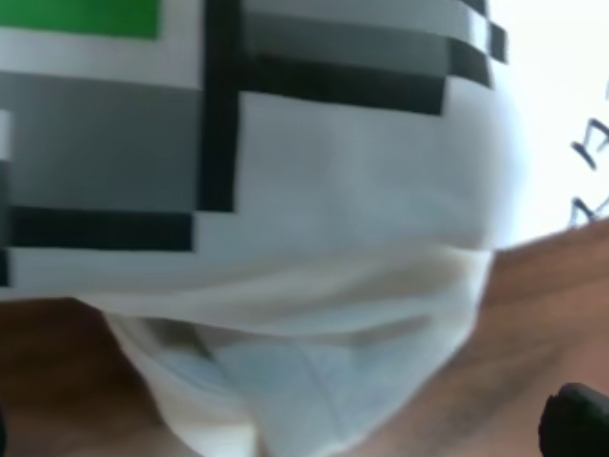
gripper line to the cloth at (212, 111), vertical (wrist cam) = 5 cm up
